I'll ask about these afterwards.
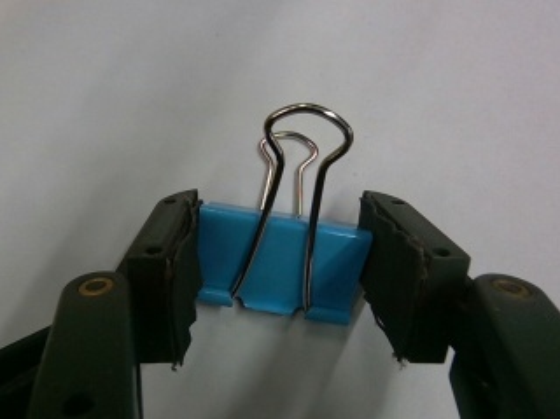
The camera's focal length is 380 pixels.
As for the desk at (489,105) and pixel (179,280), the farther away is the desk at (489,105).
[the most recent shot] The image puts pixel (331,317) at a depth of 10 cm.
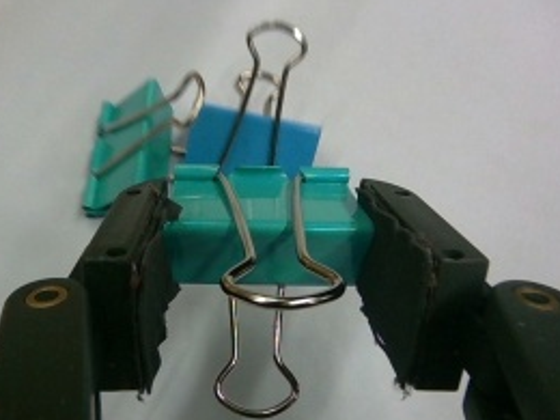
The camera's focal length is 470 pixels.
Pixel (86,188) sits 15 cm from the camera.
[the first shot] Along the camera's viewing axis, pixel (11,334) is 10 cm out.
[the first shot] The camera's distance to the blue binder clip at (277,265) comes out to 9 cm.
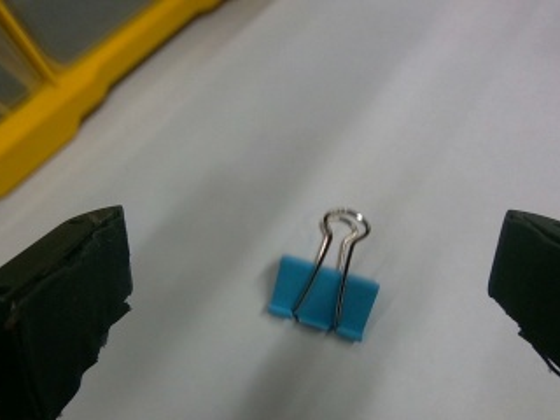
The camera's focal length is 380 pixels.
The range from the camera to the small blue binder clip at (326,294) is 16 cm.
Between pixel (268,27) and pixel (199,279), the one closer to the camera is pixel (199,279).
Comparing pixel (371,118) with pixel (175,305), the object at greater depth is pixel (371,118).
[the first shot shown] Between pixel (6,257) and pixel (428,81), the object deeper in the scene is pixel (428,81).
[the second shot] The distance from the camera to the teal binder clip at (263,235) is 8 cm.
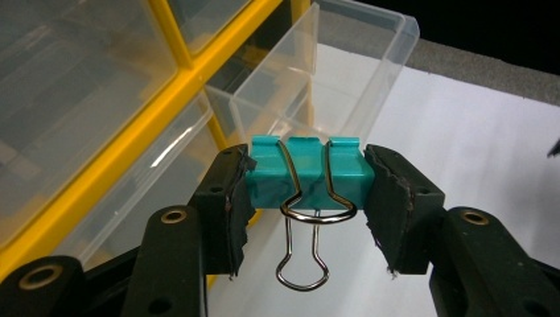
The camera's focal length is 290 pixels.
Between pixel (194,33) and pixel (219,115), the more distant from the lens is pixel (219,115).
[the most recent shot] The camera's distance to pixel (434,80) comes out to 43 cm.
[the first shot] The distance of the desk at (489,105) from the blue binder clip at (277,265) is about 9 cm.
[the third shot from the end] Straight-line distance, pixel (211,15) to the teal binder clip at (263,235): 14 cm.
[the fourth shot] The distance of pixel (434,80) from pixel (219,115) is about 37 cm.
